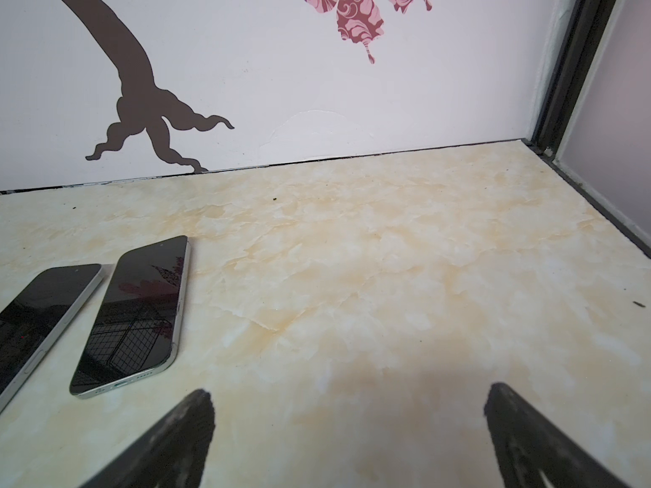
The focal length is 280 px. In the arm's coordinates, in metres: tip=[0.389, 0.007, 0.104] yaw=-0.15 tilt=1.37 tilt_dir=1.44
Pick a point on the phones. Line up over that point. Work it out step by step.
Phones: at (131, 314)
Spot straight below the gripper: (362, 483)
Gap right in the picture ≈ -0.190 m
Gap up in the picture ≈ 0.111 m
Picture right, in the arm's axes = (cos(yaw), sin(yaw)) = (cos(-0.15), sin(-0.15)) = (0.989, -0.149)
Picture up, in the arm's axes = (-sin(yaw), cos(yaw)) = (0.149, 0.989)
Move = gap right * picture right + gap up * picture up = -0.190 * (0.989, -0.149) + 0.111 * (0.149, 0.989) = (-0.171, 0.138) m
Target = tip + move = (0.389, 0.007) + (-0.171, 0.138) = (0.218, 0.145) m
Length of the move = sqrt((-0.171)^2 + 0.138^2) = 0.220 m
Lined up already (within 0.02 m)? 0.220 >= 0.02, so no
